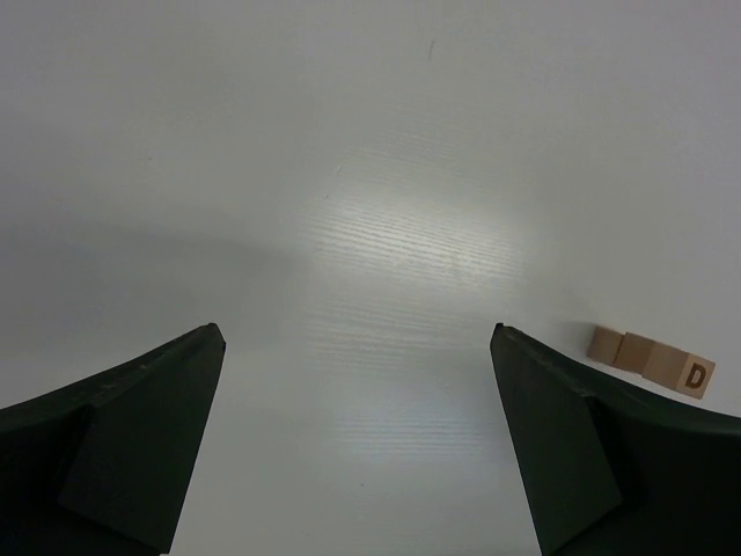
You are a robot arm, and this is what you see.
width (the plain light-tan wood cube near (673, 367)) ... 2.8 centimetres.
the wood block near (606, 341) depth (from camera) ... 39.4 centimetres.
